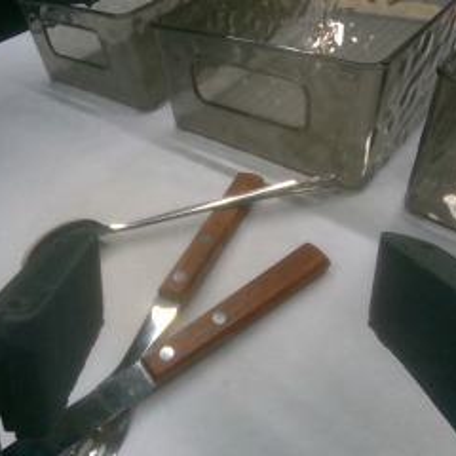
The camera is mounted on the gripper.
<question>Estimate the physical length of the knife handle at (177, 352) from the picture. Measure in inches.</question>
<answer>3.8in</answer>
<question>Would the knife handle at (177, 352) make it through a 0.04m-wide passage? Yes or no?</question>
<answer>yes</answer>
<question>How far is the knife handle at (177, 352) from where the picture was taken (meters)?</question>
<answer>0.169m</answer>
